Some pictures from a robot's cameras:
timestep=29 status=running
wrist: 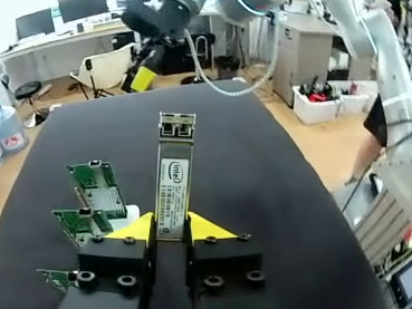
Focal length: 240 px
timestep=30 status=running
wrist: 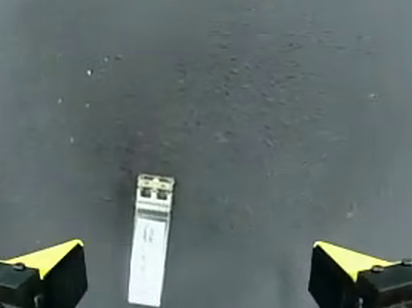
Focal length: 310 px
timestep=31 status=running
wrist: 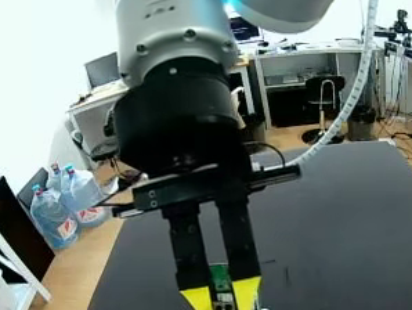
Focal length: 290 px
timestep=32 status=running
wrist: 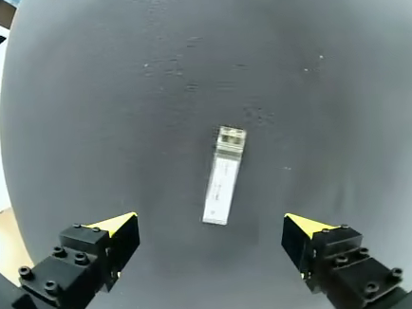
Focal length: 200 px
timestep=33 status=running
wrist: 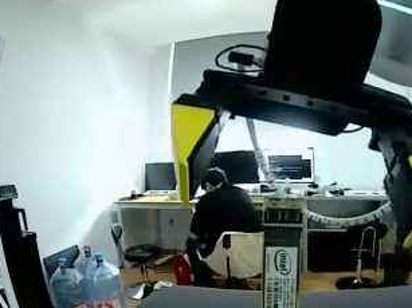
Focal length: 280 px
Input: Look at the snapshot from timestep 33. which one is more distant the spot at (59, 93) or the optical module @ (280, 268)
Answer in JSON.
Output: {"value": "spot at (59, 93)"}
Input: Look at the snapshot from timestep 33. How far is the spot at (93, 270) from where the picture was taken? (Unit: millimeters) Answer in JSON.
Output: {"value_mm": 1777}
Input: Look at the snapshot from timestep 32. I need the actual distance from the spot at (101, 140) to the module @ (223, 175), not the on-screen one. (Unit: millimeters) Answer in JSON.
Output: {"value_mm": 82}
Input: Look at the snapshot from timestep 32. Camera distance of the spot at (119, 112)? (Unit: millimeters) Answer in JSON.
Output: {"value_mm": 118}
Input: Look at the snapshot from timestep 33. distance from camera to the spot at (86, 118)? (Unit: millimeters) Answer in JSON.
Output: {"value_mm": 2555}
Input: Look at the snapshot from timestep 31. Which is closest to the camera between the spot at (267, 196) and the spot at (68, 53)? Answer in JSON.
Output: {"value": "spot at (267, 196)"}
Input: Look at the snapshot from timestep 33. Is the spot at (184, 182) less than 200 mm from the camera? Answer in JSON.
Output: {"value": true}
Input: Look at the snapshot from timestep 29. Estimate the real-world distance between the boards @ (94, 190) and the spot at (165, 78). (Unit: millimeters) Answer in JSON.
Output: {"value_mm": 2419}
